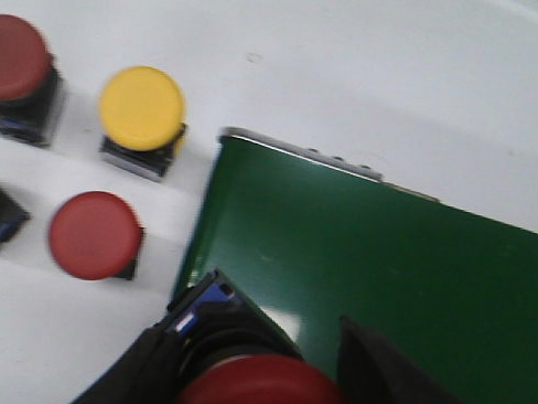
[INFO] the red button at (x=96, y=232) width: 4 centimeters
